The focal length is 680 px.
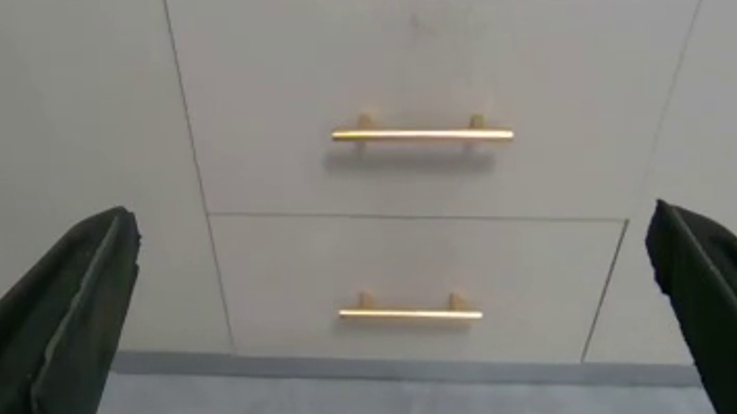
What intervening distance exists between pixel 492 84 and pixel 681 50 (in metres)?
0.151

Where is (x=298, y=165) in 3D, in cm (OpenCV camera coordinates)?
(-6.5, -3.8, 63.4)

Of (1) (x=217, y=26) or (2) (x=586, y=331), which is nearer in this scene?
(1) (x=217, y=26)

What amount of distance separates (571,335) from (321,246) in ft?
1.067

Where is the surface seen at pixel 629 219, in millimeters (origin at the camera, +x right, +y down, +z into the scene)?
(259, 13, 682)

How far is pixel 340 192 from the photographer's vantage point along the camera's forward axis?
2.149 ft

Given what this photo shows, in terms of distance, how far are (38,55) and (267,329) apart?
15.41 inches

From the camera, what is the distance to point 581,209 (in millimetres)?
672

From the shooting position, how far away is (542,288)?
0.747 metres

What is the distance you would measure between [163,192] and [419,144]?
0.250 metres

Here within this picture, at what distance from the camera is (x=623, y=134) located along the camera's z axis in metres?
0.615

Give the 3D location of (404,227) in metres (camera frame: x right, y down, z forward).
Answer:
(0.036, 0.022, 0.687)

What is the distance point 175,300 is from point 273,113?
284 millimetres

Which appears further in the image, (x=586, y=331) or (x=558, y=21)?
(x=586, y=331)

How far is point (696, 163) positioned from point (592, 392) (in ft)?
1.116

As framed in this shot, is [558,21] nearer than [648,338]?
Yes

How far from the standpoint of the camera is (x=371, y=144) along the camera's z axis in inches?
24.43

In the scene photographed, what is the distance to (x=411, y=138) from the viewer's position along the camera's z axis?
1.947 feet

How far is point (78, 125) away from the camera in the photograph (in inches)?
23.66

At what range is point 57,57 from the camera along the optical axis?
556 millimetres

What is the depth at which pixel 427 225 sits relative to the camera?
68.5 centimetres
